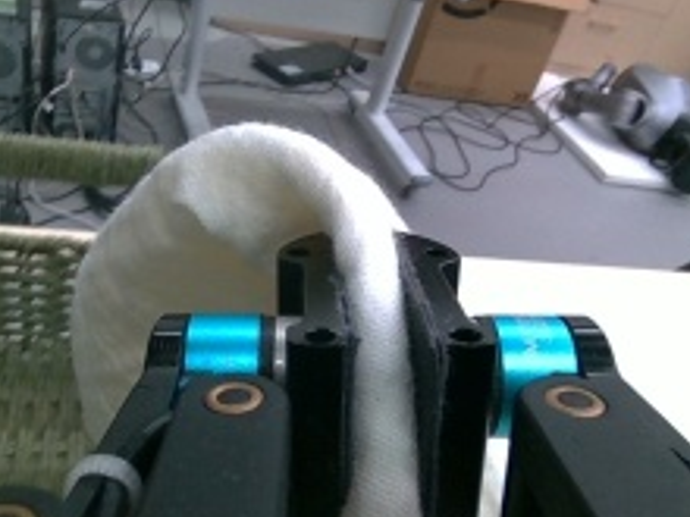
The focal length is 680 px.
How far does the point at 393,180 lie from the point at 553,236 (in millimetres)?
472

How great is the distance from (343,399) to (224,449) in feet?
0.07

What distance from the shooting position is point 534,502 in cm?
7.2

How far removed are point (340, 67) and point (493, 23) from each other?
556 millimetres

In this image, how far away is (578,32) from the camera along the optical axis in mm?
2912

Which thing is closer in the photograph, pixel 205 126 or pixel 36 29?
pixel 36 29

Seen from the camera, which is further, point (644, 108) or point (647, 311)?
point (644, 108)

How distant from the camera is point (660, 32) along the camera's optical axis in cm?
300.2

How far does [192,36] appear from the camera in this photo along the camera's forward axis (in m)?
1.76

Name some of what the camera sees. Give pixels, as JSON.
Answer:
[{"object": "cloth", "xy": [211, 227]}]

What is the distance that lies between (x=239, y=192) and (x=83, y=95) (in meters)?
1.55

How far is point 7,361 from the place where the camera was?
1.006 ft

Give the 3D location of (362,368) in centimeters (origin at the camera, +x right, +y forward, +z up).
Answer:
(0.2, 9.0, -1.4)

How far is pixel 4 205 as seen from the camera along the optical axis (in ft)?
4.39

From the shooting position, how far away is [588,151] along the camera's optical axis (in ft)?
7.96

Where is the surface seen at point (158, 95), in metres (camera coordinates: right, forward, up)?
(-0.548, 1.955, 0.476)

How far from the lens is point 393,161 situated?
194.7 centimetres
